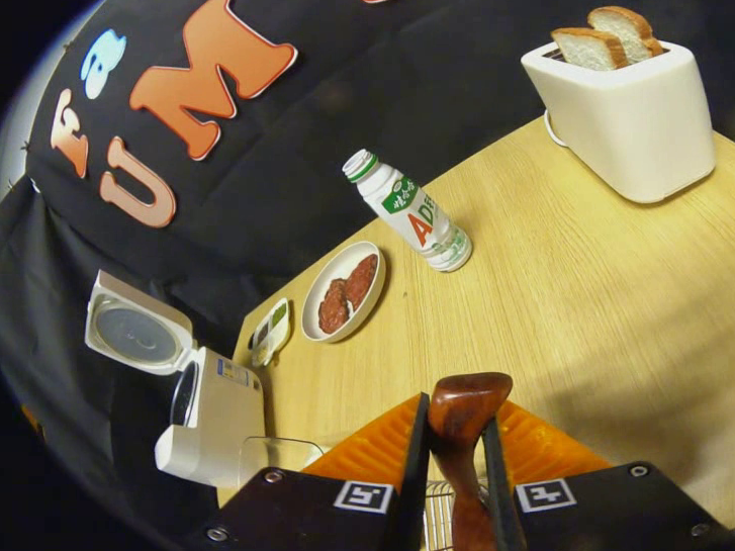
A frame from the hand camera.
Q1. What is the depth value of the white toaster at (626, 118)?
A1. 15.6 centimeters

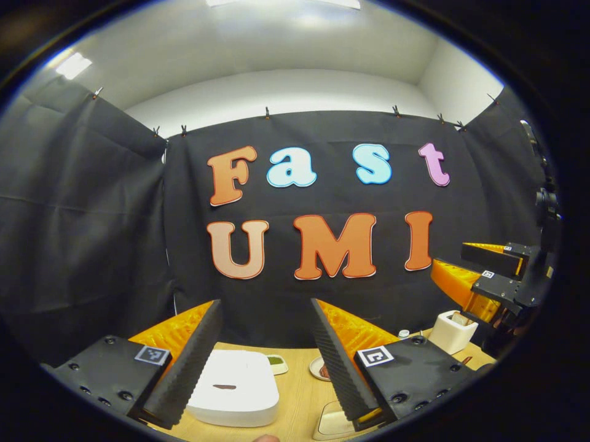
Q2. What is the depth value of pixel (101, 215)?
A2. 49.9 centimeters

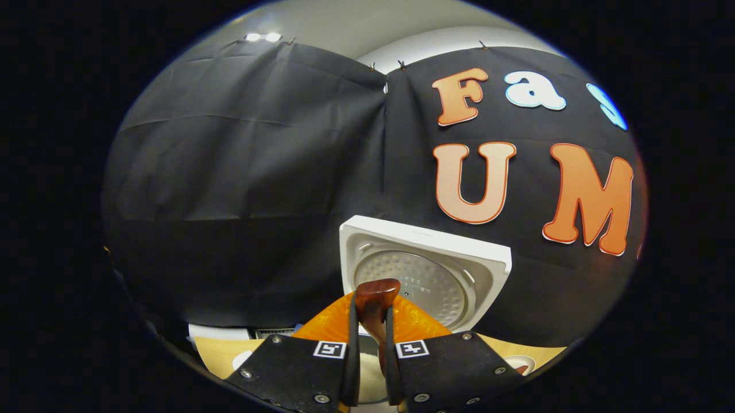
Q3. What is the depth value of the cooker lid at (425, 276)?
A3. 19.4 centimeters

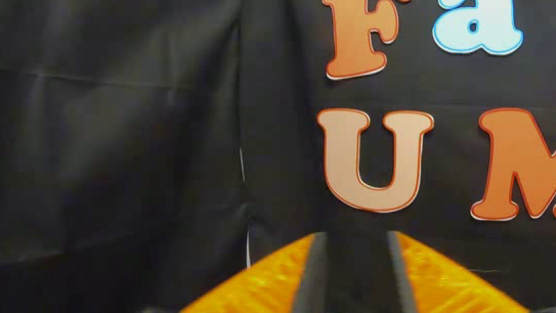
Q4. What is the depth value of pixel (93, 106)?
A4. 63.1 centimeters

